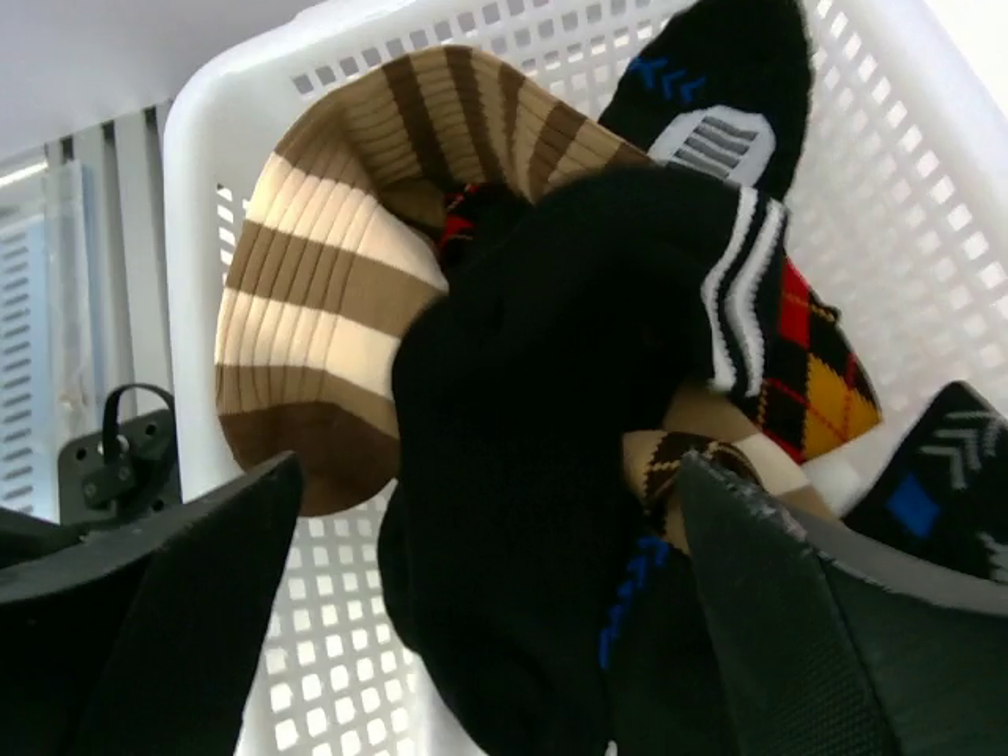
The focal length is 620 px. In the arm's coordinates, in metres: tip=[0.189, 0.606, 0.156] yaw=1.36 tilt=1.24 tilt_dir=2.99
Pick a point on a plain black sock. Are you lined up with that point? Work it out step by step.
Plain black sock: pixel (534, 522)
Spot straight below the gripper: (524, 510)
Offset right in the picture: about 0.004 m
Offset up in the picture: about -0.004 m
Picture right, in the arm's axes = (cos(yaw), sin(yaw)) = (cos(1.36), sin(1.36)) = (0.209, 0.978)
Picture up, in the arm's axes = (-sin(yaw), cos(yaw)) = (-0.978, 0.209)
Move = offset right * picture right + offset up * picture up = 0.004 * (0.209, 0.978) + (-0.004) * (-0.978, 0.209) = (0.005, 0.003) m
New position = tip + move = (0.189, 0.606) + (0.005, 0.003) = (0.194, 0.609) m
Length of the move = sqrt(0.005^2 + 0.003^2) = 0.006 m
Lined up (within 0.02 m)? 0.006 < 0.02, so yes
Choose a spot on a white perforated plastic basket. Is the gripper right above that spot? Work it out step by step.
White perforated plastic basket: pixel (221, 111)
Spot straight below the gripper: (524, 510)
Offset right in the picture: about -0.115 m
Offset up in the picture: about 0.153 m
Picture right, in the arm's axes = (cos(yaw), sin(yaw)) = (cos(1.36), sin(1.36)) = (0.209, 0.978)
Picture up, in the arm's axes = (-sin(yaw), cos(yaw)) = (-0.978, 0.209)
Move = offset right * picture right + offset up * picture up = -0.115 * (0.209, 0.978) + 0.153 * (-0.978, 0.209) = (-0.174, -0.080) m
New position = tip + move = (0.189, 0.606) + (-0.174, -0.080) = (0.015, 0.526) m
Length of the move = sqrt((-0.174)^2 + (-0.080)^2) = 0.192 m
Lined up (within 0.02 m)? 0.192 >= 0.02, so no
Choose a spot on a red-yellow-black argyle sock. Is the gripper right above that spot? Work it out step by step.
Red-yellow-black argyle sock: pixel (811, 353)
Spot straight below the gripper: (524, 510)
Offset right in the picture: about 0.108 m
Offset up in the picture: about 0.059 m
Picture right, in the arm's axes = (cos(yaw), sin(yaw)) = (cos(1.36), sin(1.36)) = (0.209, 0.978)
Picture up, in the arm's axes = (-sin(yaw), cos(yaw)) = (-0.978, 0.209)
Move = offset right * picture right + offset up * picture up = 0.108 * (0.209, 0.978) + 0.059 * (-0.978, 0.209) = (-0.035, 0.118) m
New position = tip + move = (0.189, 0.606) + (-0.035, 0.118) = (0.154, 0.724) m
Length of the move = sqrt((-0.035)^2 + 0.118^2) = 0.123 m
Lined up (within 0.02 m)? 0.123 >= 0.02, so no
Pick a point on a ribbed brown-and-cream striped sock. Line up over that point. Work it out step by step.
Ribbed brown-and-cream striped sock: pixel (315, 314)
Spot straight below the gripper: (524, 510)
Offset right in the picture: about -0.068 m
Offset up in the picture: about 0.064 m
Picture right, in the arm's axes = (cos(yaw), sin(yaw)) = (cos(1.36), sin(1.36)) = (0.209, 0.978)
Picture up, in the arm's axes = (-sin(yaw), cos(yaw)) = (-0.978, 0.209)
Move = offset right * picture right + offset up * picture up = -0.068 * (0.209, 0.978) + 0.064 * (-0.978, 0.209) = (-0.077, -0.053) m
New position = tip + move = (0.189, 0.606) + (-0.077, -0.053) = (0.112, 0.553) m
Length of the move = sqrt((-0.077)^2 + (-0.053)^2) = 0.093 m
Lined up already (within 0.02 m)? 0.093 >= 0.02, so no
